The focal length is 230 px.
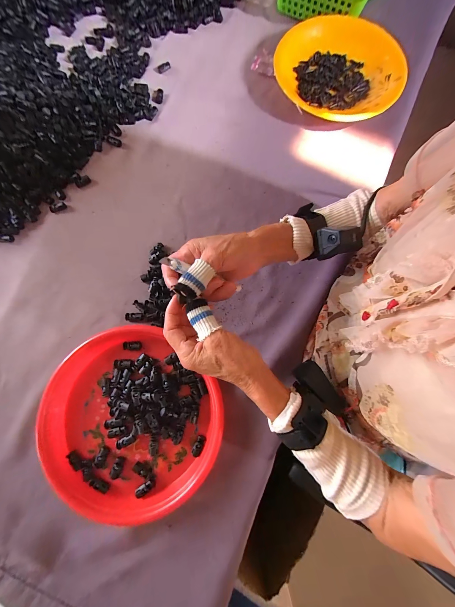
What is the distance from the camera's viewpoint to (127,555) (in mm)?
320

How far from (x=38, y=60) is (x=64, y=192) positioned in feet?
1.06

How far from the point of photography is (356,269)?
0.33 m

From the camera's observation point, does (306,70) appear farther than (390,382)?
Yes

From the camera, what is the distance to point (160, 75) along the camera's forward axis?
48.3 cm

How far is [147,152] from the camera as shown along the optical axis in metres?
0.45

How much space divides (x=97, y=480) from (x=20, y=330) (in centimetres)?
26.0

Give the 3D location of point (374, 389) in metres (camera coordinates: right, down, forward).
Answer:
(0.148, 0.086, 0.235)

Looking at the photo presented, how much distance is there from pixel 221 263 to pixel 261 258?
0.06m

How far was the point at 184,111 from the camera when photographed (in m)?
0.46

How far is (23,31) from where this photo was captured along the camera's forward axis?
0.49m

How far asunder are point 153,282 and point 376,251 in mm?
324

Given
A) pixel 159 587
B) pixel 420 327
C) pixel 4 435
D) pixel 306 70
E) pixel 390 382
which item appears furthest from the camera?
pixel 306 70

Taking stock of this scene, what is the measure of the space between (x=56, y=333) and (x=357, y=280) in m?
0.47

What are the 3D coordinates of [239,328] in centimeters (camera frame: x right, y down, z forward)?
(2.0, 4.1, 38.4)

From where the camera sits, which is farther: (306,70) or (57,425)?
(306,70)

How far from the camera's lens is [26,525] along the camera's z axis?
12.86 inches

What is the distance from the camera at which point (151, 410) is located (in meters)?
0.34

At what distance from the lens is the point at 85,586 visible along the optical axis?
0.31 meters

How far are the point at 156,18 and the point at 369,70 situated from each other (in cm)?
46.0

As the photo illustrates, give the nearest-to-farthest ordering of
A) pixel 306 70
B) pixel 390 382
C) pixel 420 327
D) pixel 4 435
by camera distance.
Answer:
pixel 420 327
pixel 390 382
pixel 4 435
pixel 306 70

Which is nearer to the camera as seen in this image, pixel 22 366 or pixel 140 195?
pixel 22 366

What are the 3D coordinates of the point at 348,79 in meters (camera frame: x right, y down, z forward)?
(0.248, -0.456, 0.478)
